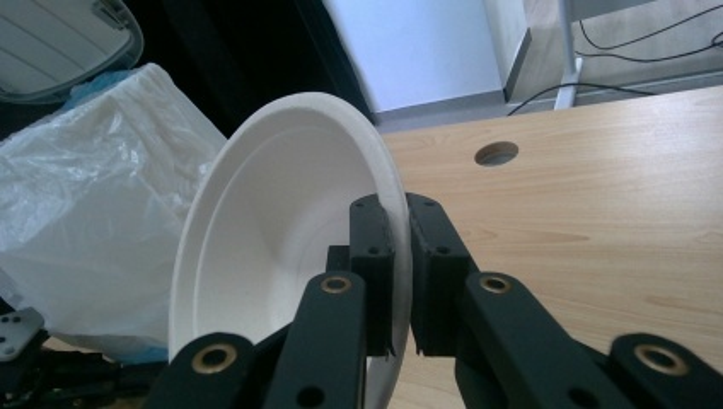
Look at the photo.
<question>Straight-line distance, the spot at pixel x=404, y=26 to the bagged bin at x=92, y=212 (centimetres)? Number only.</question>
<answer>172.8</answer>
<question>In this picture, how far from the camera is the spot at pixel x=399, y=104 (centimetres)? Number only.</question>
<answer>201.5</answer>
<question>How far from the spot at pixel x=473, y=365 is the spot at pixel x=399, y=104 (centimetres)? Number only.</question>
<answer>203.5</answer>
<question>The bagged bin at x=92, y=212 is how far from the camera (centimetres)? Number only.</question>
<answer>24.4</answer>
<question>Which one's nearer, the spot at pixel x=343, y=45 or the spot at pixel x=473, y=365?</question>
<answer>spot at pixel x=473, y=365</answer>
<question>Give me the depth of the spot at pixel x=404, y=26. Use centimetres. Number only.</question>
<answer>171.1</answer>
